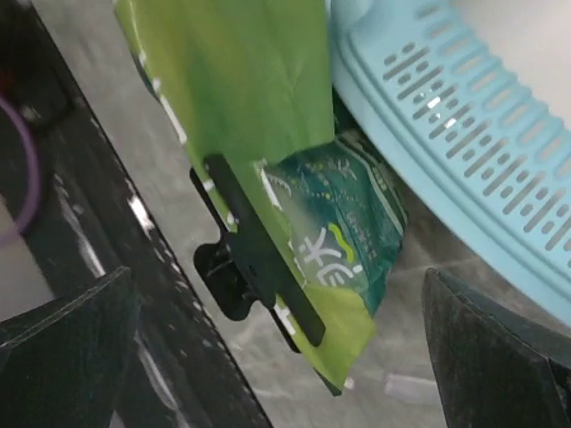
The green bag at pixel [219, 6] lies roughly 0.16 meters from the fingertips.
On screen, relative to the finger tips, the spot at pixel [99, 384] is lower.
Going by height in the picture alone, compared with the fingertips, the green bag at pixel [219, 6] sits higher.
